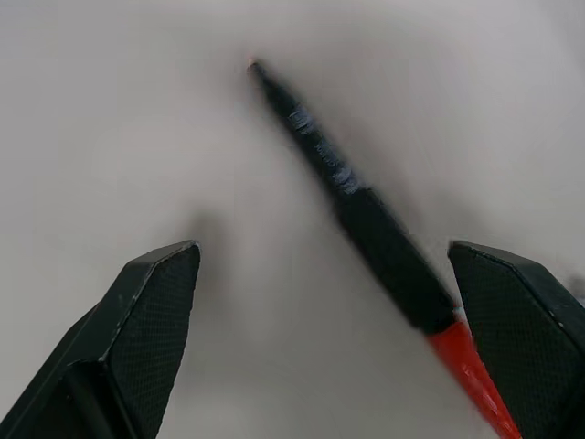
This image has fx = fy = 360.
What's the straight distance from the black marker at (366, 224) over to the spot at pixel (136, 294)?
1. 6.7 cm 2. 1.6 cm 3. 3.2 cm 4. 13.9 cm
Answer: 1
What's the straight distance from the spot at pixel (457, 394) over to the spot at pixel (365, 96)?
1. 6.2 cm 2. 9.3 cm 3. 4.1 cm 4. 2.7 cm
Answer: 2
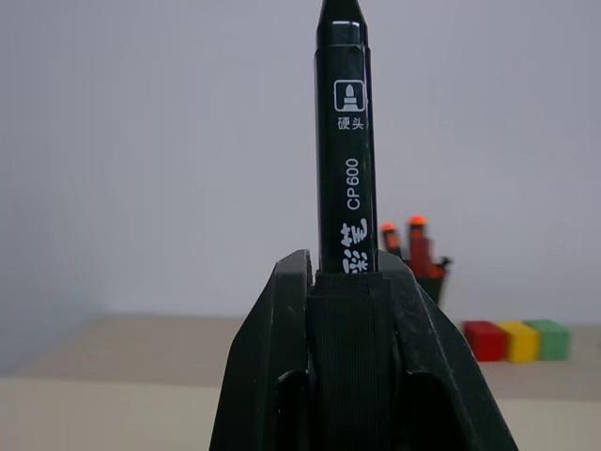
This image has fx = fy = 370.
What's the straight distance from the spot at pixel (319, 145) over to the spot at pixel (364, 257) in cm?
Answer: 2.7 cm
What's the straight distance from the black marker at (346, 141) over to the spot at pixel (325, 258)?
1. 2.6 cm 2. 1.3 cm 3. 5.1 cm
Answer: 1
